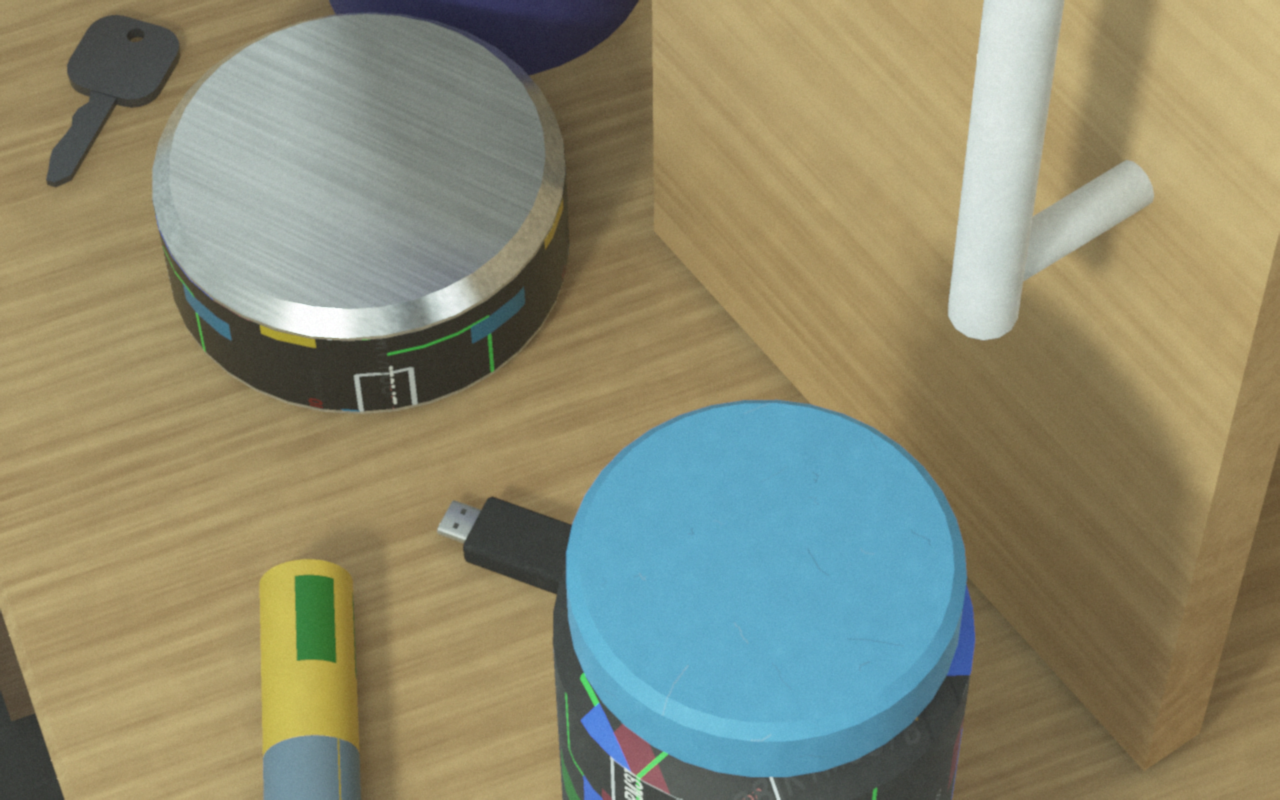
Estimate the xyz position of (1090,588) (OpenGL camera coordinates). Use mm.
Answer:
(83, -35, -604)

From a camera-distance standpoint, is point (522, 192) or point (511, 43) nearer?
point (522, 192)

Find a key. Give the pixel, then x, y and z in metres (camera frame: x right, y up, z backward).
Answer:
[111,82], at (-0.117, 0.070, -0.724)

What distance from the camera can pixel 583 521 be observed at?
19.45 inches

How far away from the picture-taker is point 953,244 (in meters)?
0.580

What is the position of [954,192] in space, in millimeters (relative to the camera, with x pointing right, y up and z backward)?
(55, 36, -569)

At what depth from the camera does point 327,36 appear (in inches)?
27.12

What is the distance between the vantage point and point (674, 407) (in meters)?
0.677

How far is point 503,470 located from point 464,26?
0.105 meters

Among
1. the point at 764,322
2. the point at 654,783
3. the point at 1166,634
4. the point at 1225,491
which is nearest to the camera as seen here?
the point at 654,783

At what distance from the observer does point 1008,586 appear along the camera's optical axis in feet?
2.085

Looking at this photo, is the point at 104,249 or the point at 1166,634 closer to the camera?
the point at 1166,634

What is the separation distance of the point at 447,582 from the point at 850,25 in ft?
0.496

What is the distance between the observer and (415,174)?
66.8cm

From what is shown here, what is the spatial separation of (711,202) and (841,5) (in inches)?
3.98

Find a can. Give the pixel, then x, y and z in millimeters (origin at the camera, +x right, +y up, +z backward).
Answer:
[363,211], at (-56, 38, -663)

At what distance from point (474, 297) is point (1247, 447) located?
7.01 inches

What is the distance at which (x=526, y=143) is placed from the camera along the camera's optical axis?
0.672 m

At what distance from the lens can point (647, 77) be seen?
2.386ft
